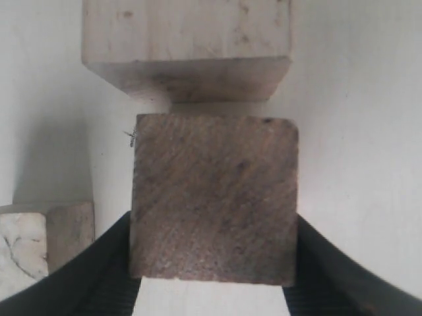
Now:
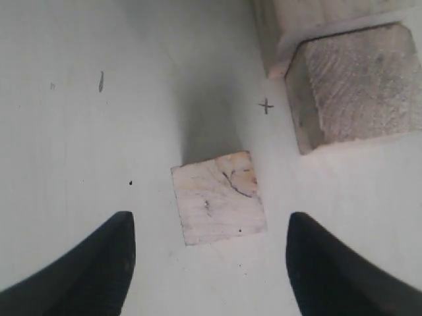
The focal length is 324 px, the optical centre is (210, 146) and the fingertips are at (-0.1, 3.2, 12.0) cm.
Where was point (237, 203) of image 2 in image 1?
[16, 282]
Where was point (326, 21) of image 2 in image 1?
[150, 58]
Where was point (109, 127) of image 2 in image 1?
out of view
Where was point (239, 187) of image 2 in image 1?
[21, 261]
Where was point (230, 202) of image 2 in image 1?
[6, 280]
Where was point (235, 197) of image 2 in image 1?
[13, 274]
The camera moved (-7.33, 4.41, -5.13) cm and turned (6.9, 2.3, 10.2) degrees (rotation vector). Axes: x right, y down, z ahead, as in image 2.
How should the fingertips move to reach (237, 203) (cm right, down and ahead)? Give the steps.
Match in image 1: (16, 282)
Lens distortion: small
Corrected for the turn = (16, 282) rotated by (-6.9, -2.3, -10.2) degrees = (17, 372)
Parallax in x = 17 - 237 = -220 px
Pixels from centre = 17 - 210 = -193 px
Depth = (focal length * move right - pixels from centre * move ahead) / parallax = (324 * (-7.33) - (-193) * (-5.13)) / (-220) = (-2374.92 - 990.09) / (-220) = -3365.01 / (-220) = 15.3 cm
Right of the camera = (x - centre x) * depth / focal length = (237 - 210) * 15.3 / 324 = 1.3 cm
Down from the camera = (y - centre y) * depth / focal length = (203 - 146) * 15.3 / 324 = 2.7 cm
From the fingertips = (right, down, depth) - fingertips = (1.3, 2.7, 15.3) - (-0.1, 3.2, 12.0) = (1.4, -0.5, 3.3) cm
Between the fingers? no
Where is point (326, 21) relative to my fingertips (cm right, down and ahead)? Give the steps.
Match in image 1: (150, 58)
Lens distortion: small
Corrected for the turn = (150, 58) rotated by (-6.9, -2.3, -10.2) degrees = (127, 111)
Parallax in x = 127 - 326 = -199 px
Pixels from centre = 127 - 210 = -83 px
Depth = (focal length * move right - pixels from centre * move ahead) / parallax = (324 * (-7.33) - (-83) * (-5.13)) / (-199) = (-2374.92 - 425.79) / (-199) = -2800.71 / (-199) = 14.1 cm
Right of the camera = (x - centre x) * depth / focal length = (326 - 210) * 14.1 / 324 = 5.0 cm
Down from the camera = (y - centre y) * depth / focal length = (21 - 146) * 14.1 / 324 = -5.4 cm
From the fingertips = (right, down, depth) - fingertips = (5.0, -5.4, 14.1) - (-0.1, 3.2, 12.0) = (5.1, -8.6, 2.1) cm
Between the fingers? no
